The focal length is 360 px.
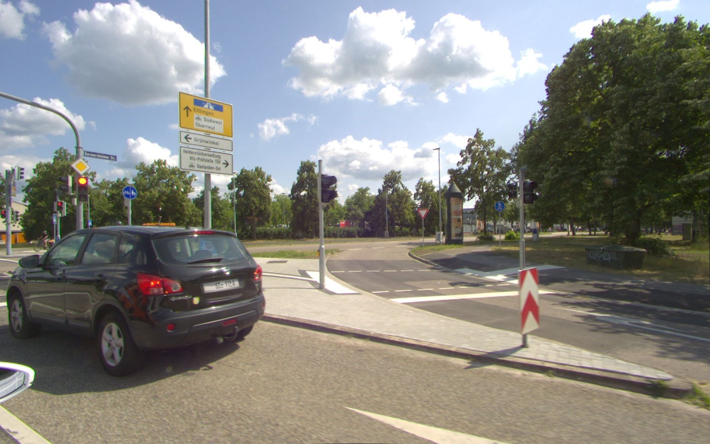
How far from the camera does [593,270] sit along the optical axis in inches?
505

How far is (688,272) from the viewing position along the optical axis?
1218 cm

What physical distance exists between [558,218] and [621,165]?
6.34 metres

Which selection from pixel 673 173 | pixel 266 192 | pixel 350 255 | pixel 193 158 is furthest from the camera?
pixel 266 192

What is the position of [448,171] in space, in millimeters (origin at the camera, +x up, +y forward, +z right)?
(5979, 39666, 10095)

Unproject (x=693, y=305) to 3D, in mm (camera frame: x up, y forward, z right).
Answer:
(-1621, 7946, 7399)

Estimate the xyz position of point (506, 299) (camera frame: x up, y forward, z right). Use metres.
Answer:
(-1.65, 8.80, 3.66)

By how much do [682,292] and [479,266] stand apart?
21.9 ft

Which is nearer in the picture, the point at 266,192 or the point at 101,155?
the point at 101,155

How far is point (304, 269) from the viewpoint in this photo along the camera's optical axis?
46.9 ft

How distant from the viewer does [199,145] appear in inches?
498

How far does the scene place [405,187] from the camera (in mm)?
70538

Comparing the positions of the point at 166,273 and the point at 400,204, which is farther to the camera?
the point at 400,204

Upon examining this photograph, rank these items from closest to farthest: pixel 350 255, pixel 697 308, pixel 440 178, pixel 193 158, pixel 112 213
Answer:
pixel 697 308, pixel 193 158, pixel 350 255, pixel 440 178, pixel 112 213

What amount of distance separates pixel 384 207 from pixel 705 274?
57549mm

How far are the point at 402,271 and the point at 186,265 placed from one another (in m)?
11.2

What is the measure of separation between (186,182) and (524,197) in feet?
140

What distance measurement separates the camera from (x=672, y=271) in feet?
41.5

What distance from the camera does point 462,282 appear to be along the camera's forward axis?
11.7 m

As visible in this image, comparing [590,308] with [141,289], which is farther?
[590,308]

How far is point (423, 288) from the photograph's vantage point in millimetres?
10384

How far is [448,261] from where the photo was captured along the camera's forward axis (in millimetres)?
17073

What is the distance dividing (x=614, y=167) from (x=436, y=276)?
9.37 m
